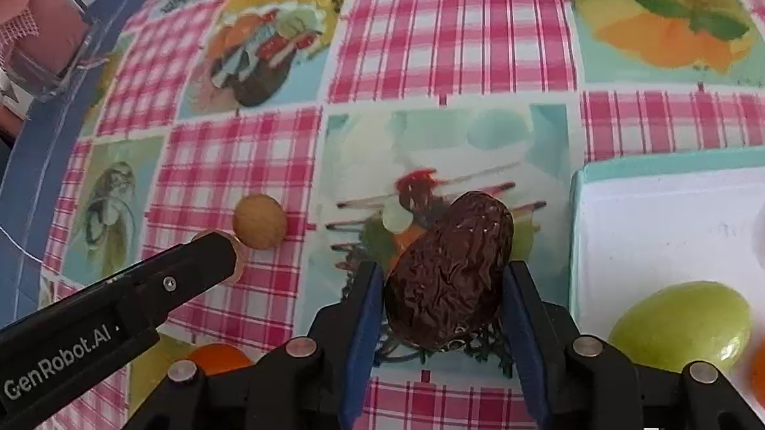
In standard pixel coordinates, does the wrinkled dark fruit @ [441, 293] have a larger x-coordinate than the green fruit @ [698, 320]? no
Is a small rightward camera yaw a good way to centre the green fruit @ [698, 320]? yes
